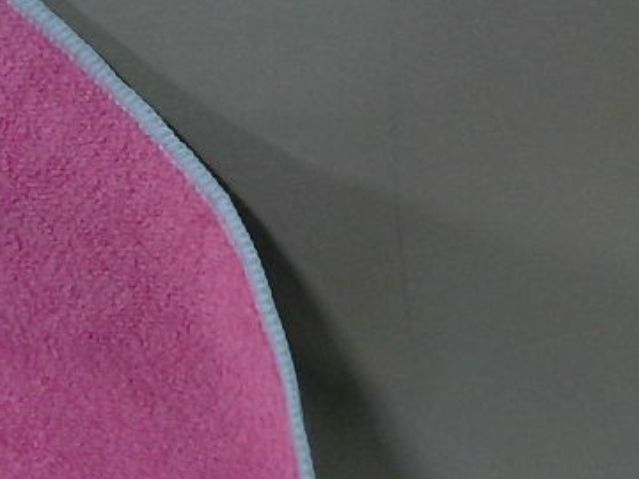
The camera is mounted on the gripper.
- Does the spot at 18,48 lie beyond 40 centimetres of the camera? (yes/no)
- No
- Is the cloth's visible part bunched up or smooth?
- Smooth
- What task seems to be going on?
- It isn't clear, but it may involve handling or wiping with a cloth.
- Estimate how far from the lens the spot at 542,6 is. A rough figure will do. Don't use digits.
- Twenty centimetres
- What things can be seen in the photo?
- A pink cloth and a grey surface
- How far away from the viewer does the spot at 471,442 sit? A rough figure will do. Don't use digits.
- Twenty-three centimetres
- What depth would a depth sensor at the camera report for the towel at pixel 13,352? A rough figure will do. Don't use digits.
- Twenty-four centimetres
